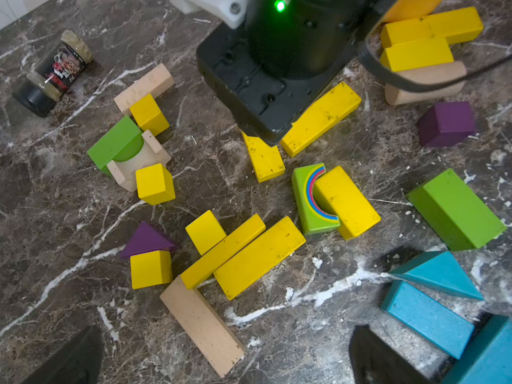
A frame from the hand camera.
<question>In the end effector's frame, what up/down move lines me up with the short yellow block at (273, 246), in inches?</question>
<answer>The gripper's vertical error to the short yellow block at (273, 246), expressed in its own frame, is 2.3 in down.</answer>
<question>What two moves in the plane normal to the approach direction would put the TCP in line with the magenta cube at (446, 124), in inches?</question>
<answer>Depth aside, aligning with the magenta cube at (446, 124) needs a move of 7.9 in right and 1.6 in up.</answer>
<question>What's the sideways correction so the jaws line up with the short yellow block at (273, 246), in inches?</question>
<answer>The lateral shift required before the jaws line up with the short yellow block at (273, 246) is 1.8 in right.</answer>
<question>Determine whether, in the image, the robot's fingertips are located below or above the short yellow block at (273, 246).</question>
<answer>In the image, the robot's fingertips are below the short yellow block at (273, 246).</answer>
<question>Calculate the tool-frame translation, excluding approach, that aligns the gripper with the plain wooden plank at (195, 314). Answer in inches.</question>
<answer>The sideways and vertical offset from the gripper's axis to the plain wooden plank at (195, 314) is 1.1 in left and 4.3 in down.</answer>
